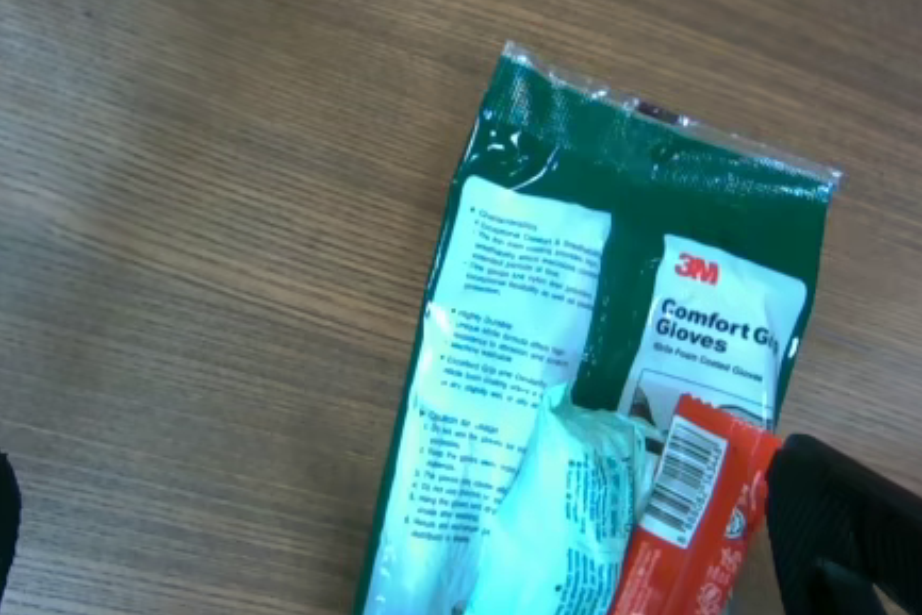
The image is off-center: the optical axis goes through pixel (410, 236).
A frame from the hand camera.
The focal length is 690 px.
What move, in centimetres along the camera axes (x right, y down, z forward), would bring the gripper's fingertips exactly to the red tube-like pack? (8.2, 4.0, 9.1)
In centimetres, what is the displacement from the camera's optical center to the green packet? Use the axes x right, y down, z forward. (7.2, 1.1, 22.9)
